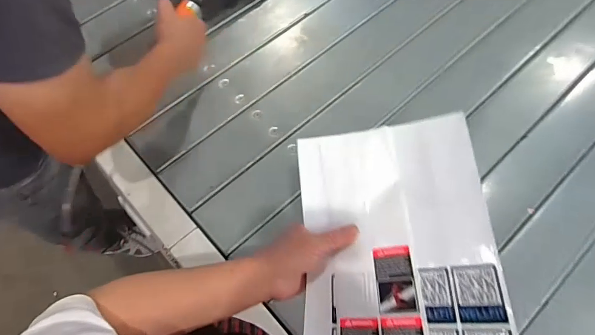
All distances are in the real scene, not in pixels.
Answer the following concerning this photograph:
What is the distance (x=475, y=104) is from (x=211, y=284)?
715 mm

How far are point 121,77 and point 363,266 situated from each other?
345 mm

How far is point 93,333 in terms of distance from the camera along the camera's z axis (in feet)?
0.914

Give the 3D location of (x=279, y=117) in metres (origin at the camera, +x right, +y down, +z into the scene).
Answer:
(-0.041, -0.100, 0.792)

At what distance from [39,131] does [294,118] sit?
501 millimetres

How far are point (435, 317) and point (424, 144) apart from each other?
17.3cm

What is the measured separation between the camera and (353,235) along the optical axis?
424 millimetres

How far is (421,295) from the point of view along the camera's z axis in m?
0.374

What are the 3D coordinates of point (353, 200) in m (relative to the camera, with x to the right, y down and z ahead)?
(0.057, 0.037, 0.442)

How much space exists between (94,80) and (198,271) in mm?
233

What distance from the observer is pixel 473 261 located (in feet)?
1.240

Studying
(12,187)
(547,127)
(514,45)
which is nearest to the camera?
(12,187)

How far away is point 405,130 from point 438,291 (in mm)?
170

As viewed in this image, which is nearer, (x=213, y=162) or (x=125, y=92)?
(x=125, y=92)

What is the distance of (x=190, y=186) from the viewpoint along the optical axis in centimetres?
68.1

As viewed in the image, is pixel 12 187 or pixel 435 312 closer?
pixel 435 312

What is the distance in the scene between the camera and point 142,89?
48.2cm

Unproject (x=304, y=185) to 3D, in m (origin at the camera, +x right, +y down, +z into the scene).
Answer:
(0.005, 0.021, 0.456)

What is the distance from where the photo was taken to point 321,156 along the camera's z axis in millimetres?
466

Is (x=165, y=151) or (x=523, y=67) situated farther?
(x=523, y=67)

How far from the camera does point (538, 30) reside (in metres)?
1.011

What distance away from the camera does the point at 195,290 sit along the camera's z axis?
368 mm

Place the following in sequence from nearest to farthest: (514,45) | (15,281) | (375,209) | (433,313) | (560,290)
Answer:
1. (433,313)
2. (375,209)
3. (560,290)
4. (514,45)
5. (15,281)
